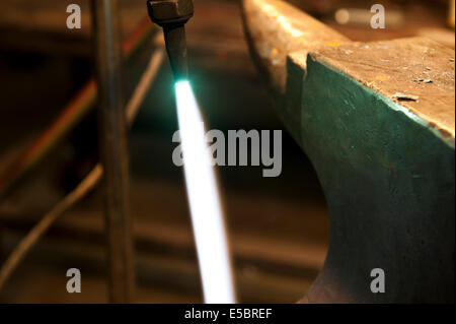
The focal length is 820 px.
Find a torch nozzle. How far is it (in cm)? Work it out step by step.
Pixel: (176, 50)
Endpoints: (172, 24), (181, 79)
Size in pixels = √((181 - 172)² + (79 - 24)²) = 56 px
Real size ≈ 3.5 cm
Distance = focal length × real size / size in pixels = 820 × 3.5 / 56 = 51.2 cm
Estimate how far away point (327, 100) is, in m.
0.512
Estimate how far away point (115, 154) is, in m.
0.620
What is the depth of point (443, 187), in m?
0.459
